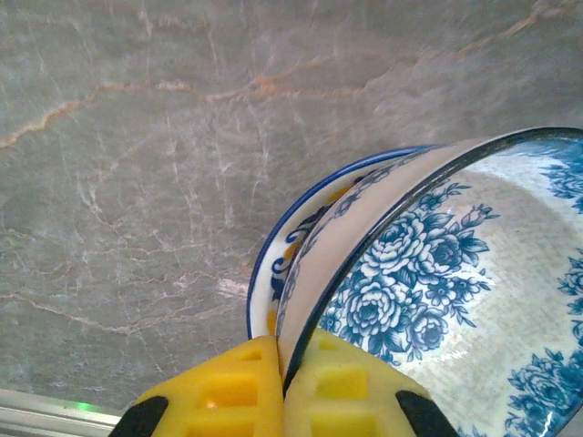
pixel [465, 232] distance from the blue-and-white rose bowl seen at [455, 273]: 1.6 centimetres
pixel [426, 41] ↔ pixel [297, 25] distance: 5.8 centimetres
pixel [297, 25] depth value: 15.8 centimetres
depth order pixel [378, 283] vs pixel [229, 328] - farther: Pixel [229, 328]
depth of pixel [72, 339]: 19.2 centimetres
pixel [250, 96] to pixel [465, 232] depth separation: 4.0 centimetres
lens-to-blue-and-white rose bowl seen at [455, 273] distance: 13.0 centimetres
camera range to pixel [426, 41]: 15.9 centimetres
